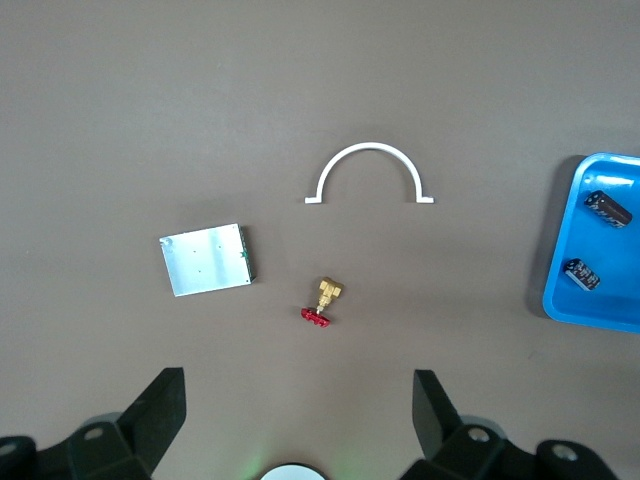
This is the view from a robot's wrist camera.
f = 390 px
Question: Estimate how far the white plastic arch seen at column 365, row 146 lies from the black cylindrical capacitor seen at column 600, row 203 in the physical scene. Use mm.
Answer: 355 mm.

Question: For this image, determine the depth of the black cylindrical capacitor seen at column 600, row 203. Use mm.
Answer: 564 mm.

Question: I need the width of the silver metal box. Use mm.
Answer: 134 mm.

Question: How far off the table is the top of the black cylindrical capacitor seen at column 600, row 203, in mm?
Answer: 43 mm.

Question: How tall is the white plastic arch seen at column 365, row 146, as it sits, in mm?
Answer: 26 mm.

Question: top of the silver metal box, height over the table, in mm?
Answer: 35 mm.

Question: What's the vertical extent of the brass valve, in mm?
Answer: 23 mm.

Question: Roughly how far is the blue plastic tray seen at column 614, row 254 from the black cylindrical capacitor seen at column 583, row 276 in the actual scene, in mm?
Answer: 79 mm.

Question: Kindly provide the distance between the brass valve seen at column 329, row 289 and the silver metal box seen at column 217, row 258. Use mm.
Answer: 186 mm.

